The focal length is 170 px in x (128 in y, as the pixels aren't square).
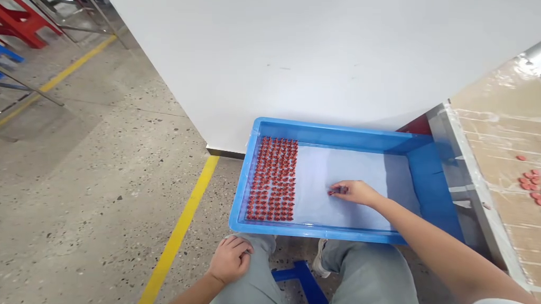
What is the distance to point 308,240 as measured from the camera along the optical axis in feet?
2.807

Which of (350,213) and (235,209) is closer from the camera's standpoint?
(235,209)

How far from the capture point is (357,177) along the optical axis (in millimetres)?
555

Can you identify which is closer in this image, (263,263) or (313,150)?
(263,263)

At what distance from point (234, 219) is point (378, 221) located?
0.436m

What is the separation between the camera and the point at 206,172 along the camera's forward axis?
107.1cm

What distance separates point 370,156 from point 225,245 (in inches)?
23.95

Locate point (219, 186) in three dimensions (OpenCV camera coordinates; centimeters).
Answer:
(-32.3, 29.0, 102.1)

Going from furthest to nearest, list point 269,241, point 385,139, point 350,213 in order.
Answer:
point 269,241 > point 385,139 > point 350,213

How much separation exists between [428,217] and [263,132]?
65.4 cm

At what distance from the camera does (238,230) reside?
336 millimetres

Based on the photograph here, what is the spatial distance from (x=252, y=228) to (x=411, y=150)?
0.651 meters

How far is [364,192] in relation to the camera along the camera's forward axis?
0.409m

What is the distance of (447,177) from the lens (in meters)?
0.394

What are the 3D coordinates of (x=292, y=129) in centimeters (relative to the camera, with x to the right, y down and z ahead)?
(7.5, -9.8, 57.7)

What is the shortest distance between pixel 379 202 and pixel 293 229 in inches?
9.18

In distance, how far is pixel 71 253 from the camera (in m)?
0.868

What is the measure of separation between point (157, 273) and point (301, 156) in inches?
44.06

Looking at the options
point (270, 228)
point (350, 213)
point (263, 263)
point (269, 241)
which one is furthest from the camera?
point (269, 241)

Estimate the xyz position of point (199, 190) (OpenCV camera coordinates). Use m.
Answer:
(-0.444, 0.321, 1.016)

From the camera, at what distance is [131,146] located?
1.215 metres

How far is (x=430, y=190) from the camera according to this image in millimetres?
508

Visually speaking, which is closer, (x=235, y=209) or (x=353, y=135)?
(x=235, y=209)
